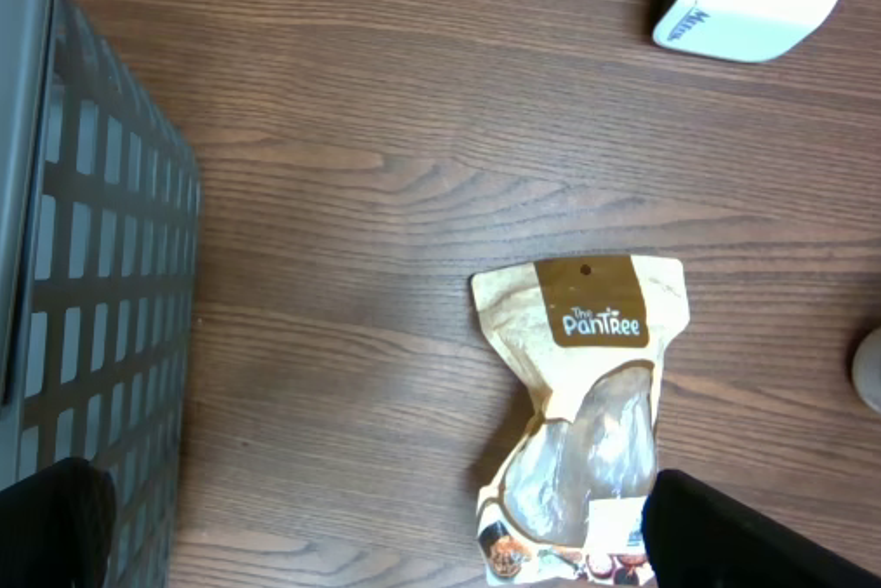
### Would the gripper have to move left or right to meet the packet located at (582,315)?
Right

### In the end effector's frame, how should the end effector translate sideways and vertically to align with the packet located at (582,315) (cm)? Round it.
14 cm to the right, then 11 cm down

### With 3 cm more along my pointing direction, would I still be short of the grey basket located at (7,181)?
Yep

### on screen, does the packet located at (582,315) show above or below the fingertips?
Above

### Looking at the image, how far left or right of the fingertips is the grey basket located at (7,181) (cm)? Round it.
9 cm to the left

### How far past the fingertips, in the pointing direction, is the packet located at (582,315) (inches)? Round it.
10 in

